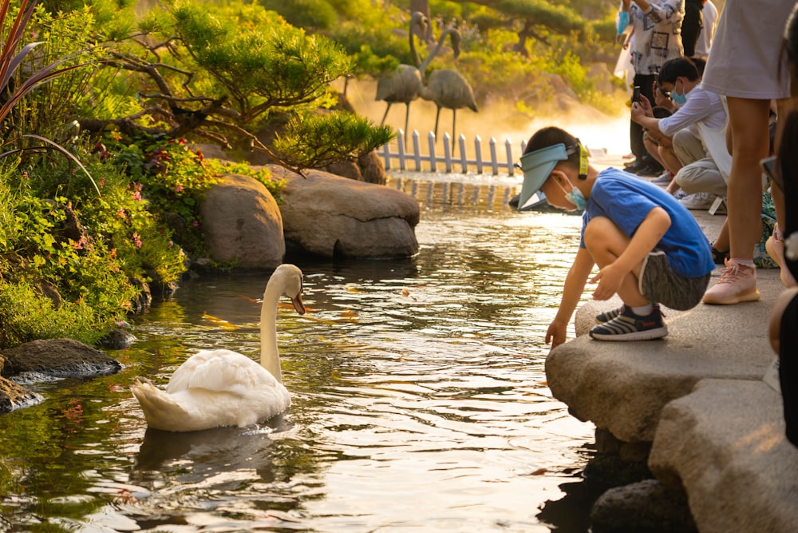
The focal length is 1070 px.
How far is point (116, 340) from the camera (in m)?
6.535
